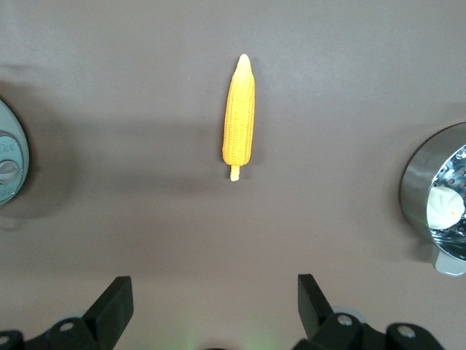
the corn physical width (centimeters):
5
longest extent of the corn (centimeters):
21
